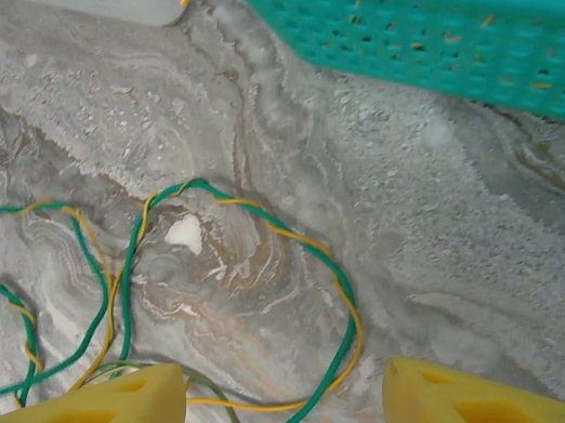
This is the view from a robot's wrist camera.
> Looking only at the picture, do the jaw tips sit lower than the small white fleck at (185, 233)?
yes
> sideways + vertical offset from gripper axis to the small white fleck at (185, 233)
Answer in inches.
1.8 in to the left, then 0.9 in down
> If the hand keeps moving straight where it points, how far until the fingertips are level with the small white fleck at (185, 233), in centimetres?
11.8 cm
